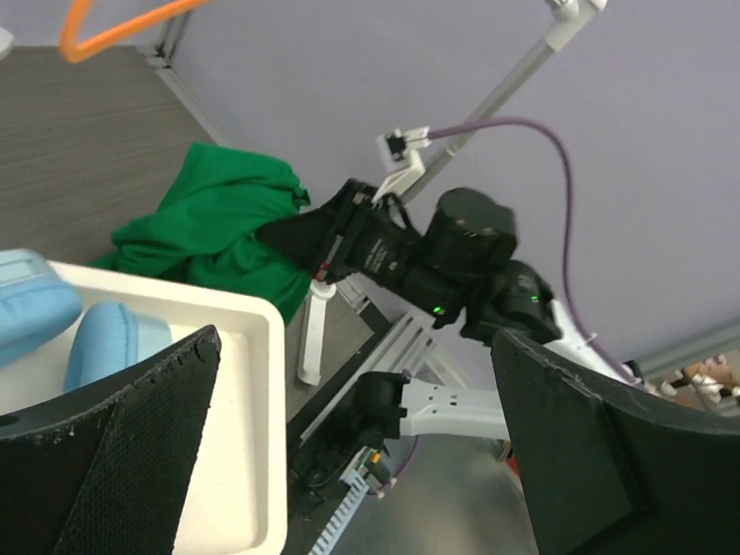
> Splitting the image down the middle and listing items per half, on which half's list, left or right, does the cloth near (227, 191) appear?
left
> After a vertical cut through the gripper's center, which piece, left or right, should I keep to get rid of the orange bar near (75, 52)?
right
